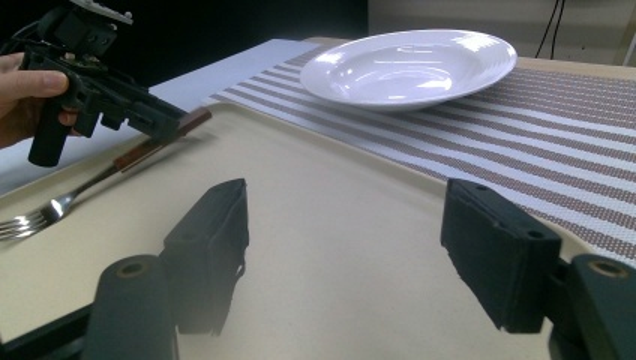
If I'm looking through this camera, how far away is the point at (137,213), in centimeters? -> about 25.1 centimeters
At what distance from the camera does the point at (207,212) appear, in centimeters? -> about 7.8 centimeters
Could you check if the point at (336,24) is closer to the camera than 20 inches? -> no
